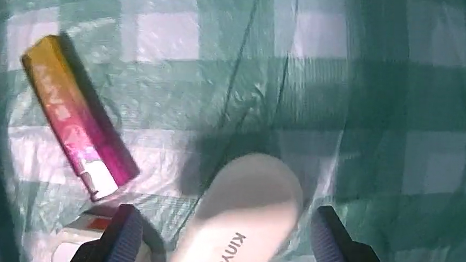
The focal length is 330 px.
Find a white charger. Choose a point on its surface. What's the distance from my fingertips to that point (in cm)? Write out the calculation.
Where the fingertips would meet: at (230, 219), depth ≈ 12.9 cm
White charger: at (249, 211), depth ≈ 11.9 cm
Ahead = object depth - fingertip depth = 11.9 - 12.9 = -1.0 cm
Right of the fingertips ≈ 0.7 cm
Down from the fingertips ≈ -0.6 cm
Straight-line distance = sqrt(ahead^2 + right^2 + down^2) = sqrt((-1.0)^2 + 0.7^2 + (-0.6)^2) = 1.4 cm
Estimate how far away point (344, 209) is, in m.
0.142
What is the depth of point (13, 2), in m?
0.144
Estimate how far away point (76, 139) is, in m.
0.139
